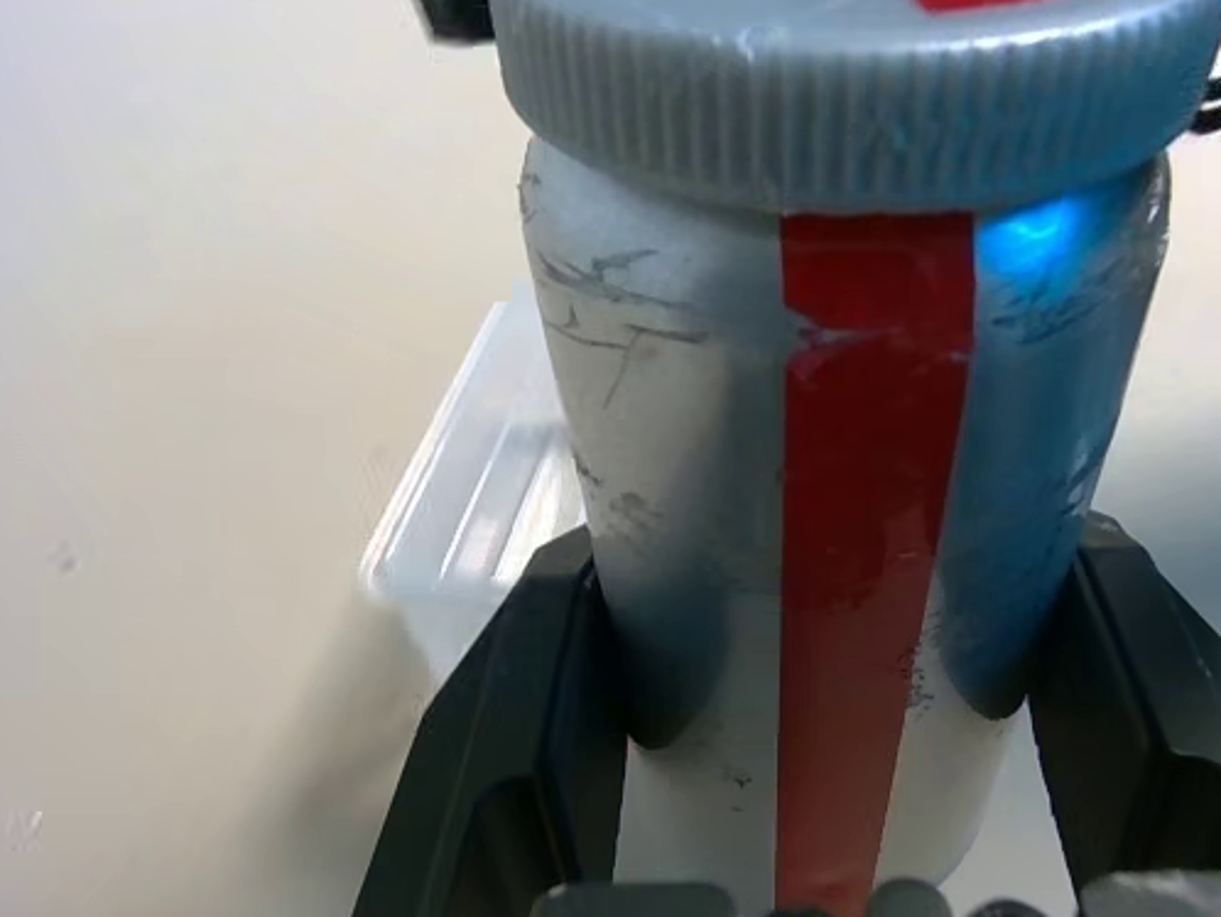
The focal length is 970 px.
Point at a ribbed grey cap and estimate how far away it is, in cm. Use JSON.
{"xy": [751, 57], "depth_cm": 5.3}
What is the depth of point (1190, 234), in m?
0.36
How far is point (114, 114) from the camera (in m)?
0.34
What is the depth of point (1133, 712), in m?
0.08
